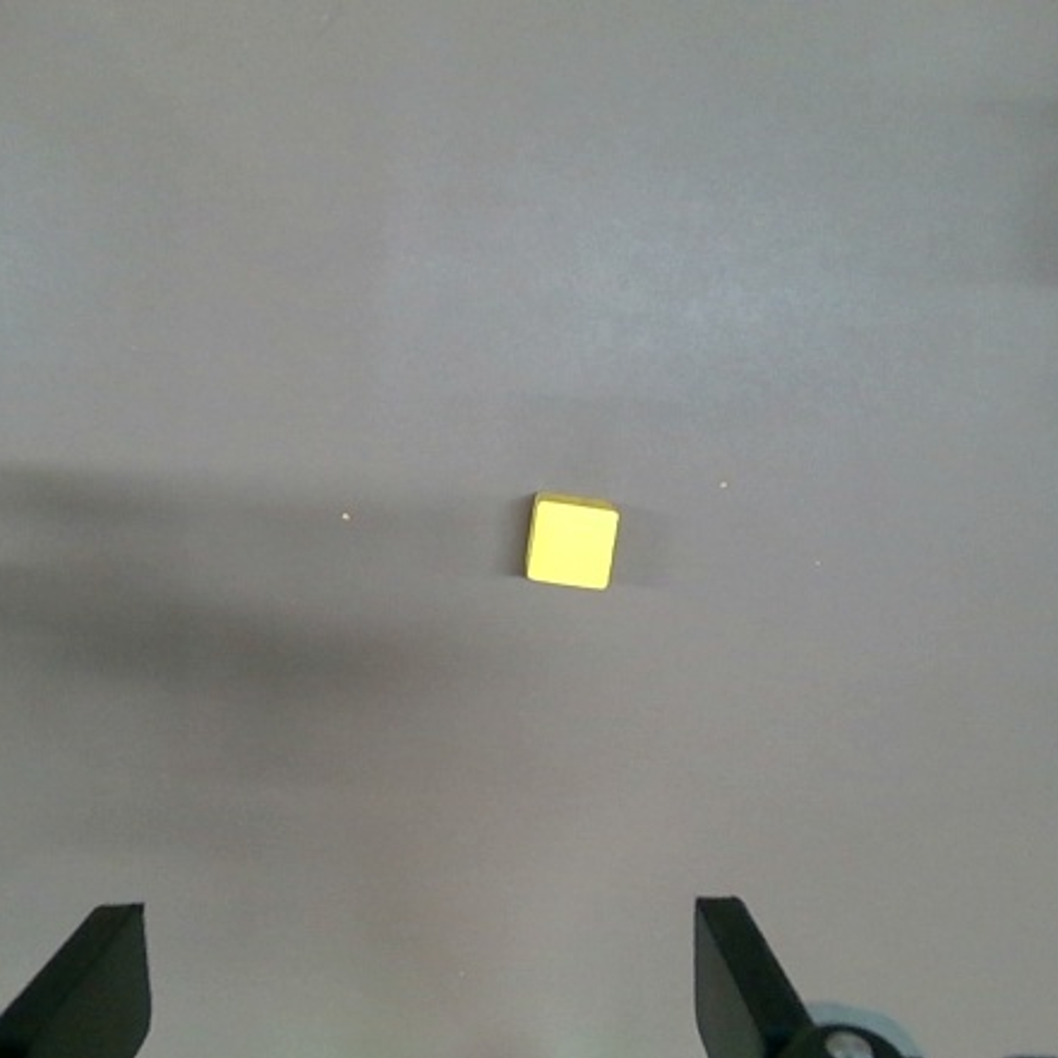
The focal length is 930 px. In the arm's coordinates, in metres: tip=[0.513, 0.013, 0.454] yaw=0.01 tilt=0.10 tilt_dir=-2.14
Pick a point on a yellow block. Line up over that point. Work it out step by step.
Yellow block: at (569, 550)
Spot straight below the gripper: (498, 530)
Error right in the image ≈ 0.045 m
Error up in the image ≈ -0.005 m
Image right, in the arm's axes = (cos(yaw), sin(yaw)) = (cos(0.01), sin(0.01)) = (1.000, 0.010)
Image up, in the arm's axes = (-sin(yaw), cos(yaw)) = (-0.010, 1.000)
Move = error right × image right + error up × image up = 0.045 × (1.000, 0.010) + (-0.005) × (-0.010, 1.000) = (0.045, -0.005) m
Goal = tip + move = (0.513, 0.013) + (0.045, -0.005) = (0.558, 0.008) m
Distance to move = √(0.045² + (-0.005)²) = 0.045 m
Already lined up (within 0.02 m)? 0.045 ≥ 0.02, so no
